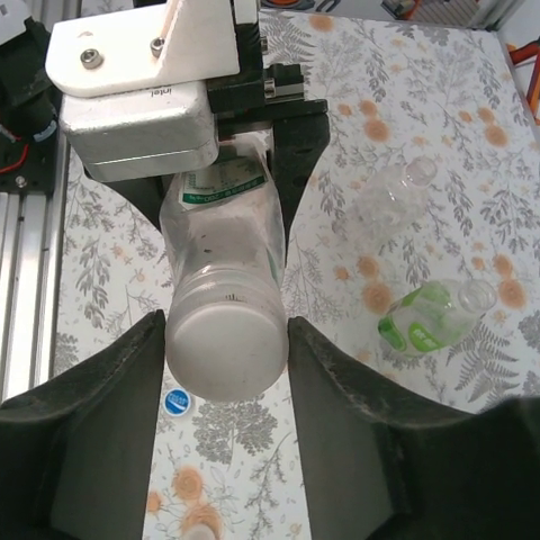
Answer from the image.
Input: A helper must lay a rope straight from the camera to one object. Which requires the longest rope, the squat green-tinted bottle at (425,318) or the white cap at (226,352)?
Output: the squat green-tinted bottle
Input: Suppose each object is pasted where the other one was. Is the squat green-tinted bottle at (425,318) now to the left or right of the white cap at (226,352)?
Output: left
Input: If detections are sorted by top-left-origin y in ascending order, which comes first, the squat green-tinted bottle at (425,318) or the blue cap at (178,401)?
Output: the squat green-tinted bottle
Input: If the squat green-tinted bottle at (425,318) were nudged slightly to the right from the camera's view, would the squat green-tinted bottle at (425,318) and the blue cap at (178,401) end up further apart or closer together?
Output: further apart
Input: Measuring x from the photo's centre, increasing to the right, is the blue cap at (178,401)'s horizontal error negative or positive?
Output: negative
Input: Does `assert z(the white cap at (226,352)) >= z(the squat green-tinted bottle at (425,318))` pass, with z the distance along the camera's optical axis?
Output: no
